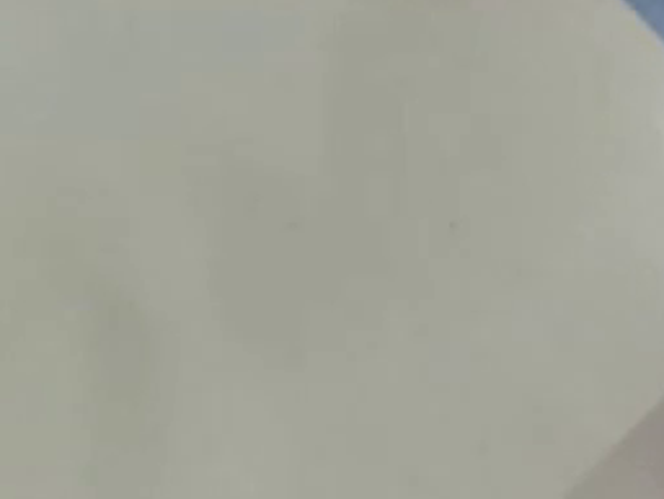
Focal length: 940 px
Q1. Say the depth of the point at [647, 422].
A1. 50.0 centimeters

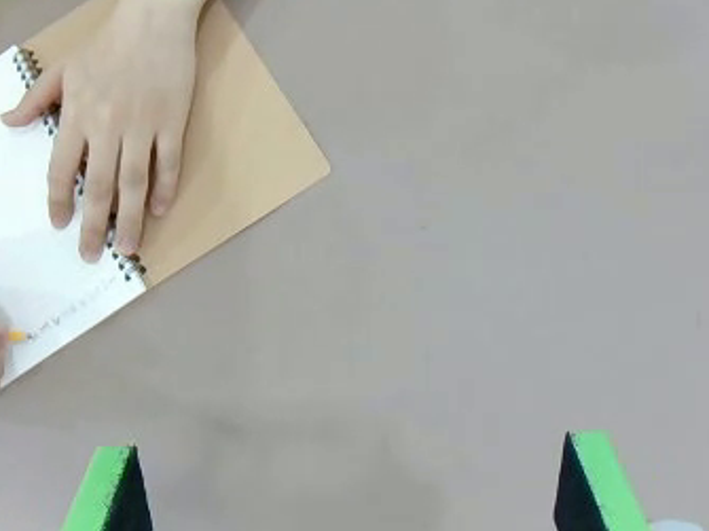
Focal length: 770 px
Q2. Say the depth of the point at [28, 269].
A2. 47.8 centimeters

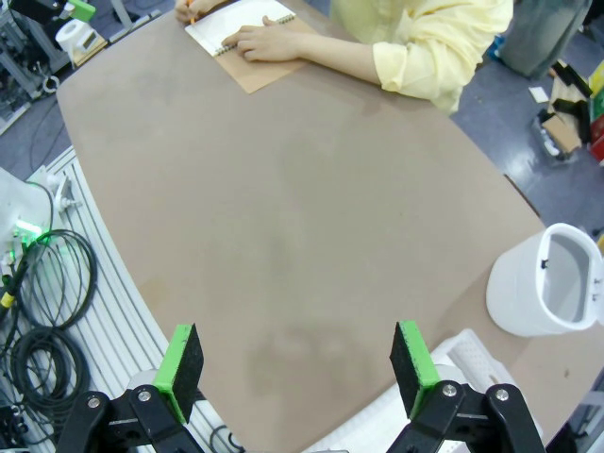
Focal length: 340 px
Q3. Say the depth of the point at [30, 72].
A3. 155.6 centimeters

